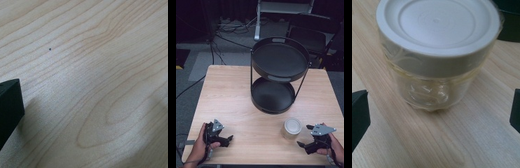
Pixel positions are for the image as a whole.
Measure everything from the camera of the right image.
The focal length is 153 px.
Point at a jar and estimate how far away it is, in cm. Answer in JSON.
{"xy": [436, 57], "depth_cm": 7.9}
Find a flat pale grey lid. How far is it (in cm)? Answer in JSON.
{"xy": [438, 26], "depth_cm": 9.8}
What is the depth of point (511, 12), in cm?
17.9
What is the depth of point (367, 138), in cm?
14.0
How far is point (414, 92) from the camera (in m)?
0.119
